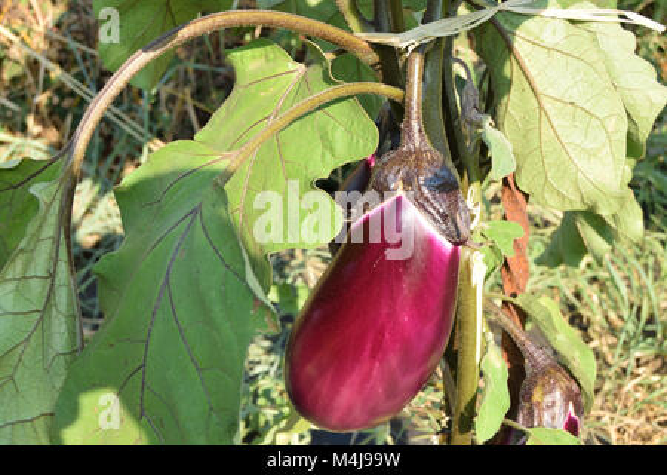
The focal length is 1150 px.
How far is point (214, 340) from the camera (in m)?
0.64
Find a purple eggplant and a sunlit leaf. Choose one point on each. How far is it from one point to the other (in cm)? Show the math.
Purple eggplant: at (383, 287), depth ≈ 68.6 cm
Sunlit leaf: at (492, 392), depth ≈ 74.5 cm
Offset across the image ≈ 10.2 cm
Depth offset = 74.5 - 68.6 = 5.9 cm
Straight-line distance = sqrt(offset across the image^2 + depth offset^2) = sqrt(10.2^2 + 5.9^2) = 11.8 cm
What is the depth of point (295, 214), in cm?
70.5
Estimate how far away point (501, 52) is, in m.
0.79
